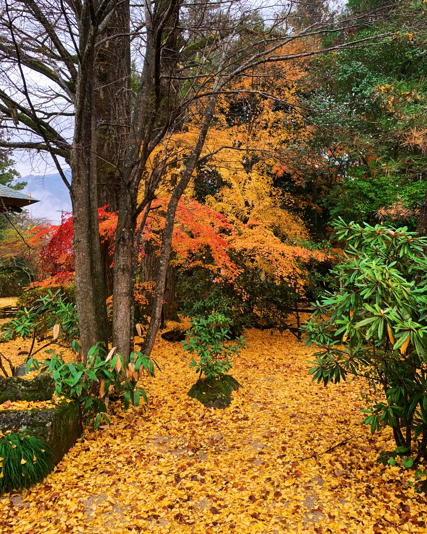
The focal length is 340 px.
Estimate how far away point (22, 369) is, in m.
4.973
